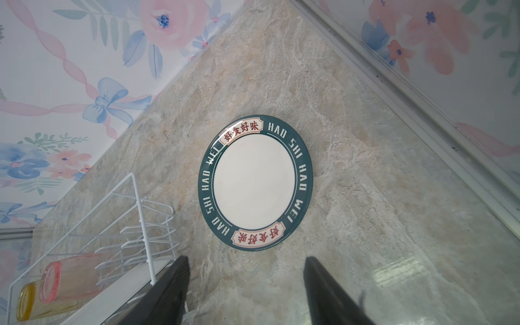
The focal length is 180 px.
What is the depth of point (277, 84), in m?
0.323
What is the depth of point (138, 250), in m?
0.405
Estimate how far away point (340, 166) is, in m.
0.250
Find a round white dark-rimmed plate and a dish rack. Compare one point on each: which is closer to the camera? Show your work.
Round white dark-rimmed plate: pixel (255, 174), depth ~ 29.7 cm
Dish rack: pixel (134, 237), depth ~ 42.0 cm
Compare the depths: 29.7 < 42.0
Answer: round white dark-rimmed plate
